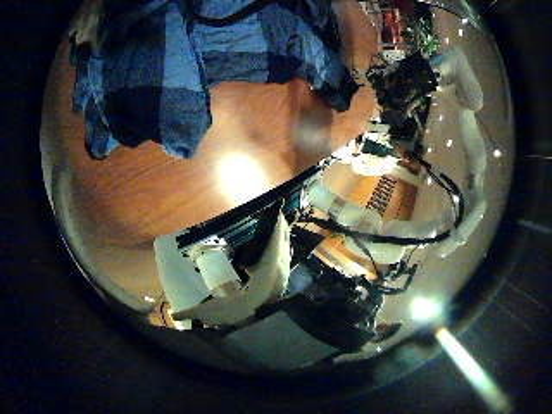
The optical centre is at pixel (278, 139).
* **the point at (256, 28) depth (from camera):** 5 inches
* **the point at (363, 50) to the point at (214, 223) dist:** 32 inches
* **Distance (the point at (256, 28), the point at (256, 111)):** 5 inches
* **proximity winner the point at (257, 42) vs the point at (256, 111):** The point at (257, 42)
